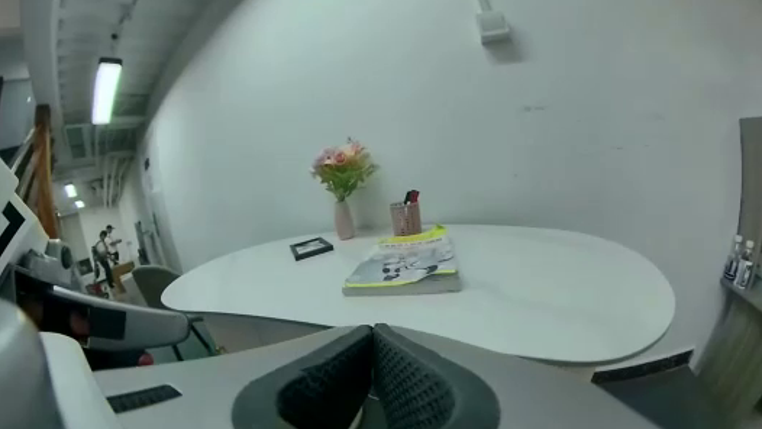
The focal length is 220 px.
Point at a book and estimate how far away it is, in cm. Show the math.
Position in the image: (407, 264)
Opposite edges: (356, 269), (453, 257)
Apparent span = sqrt((453 - 356)^2 + (269 - 257)^2) = 98 px
Actual span: about 18.7 cm
Distance = focal length * actual span / apparent span = 220 * 18.7 / 98 = 42.0 cm
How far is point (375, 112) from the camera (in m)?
0.73
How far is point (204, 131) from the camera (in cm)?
126.2
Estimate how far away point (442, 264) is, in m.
0.37
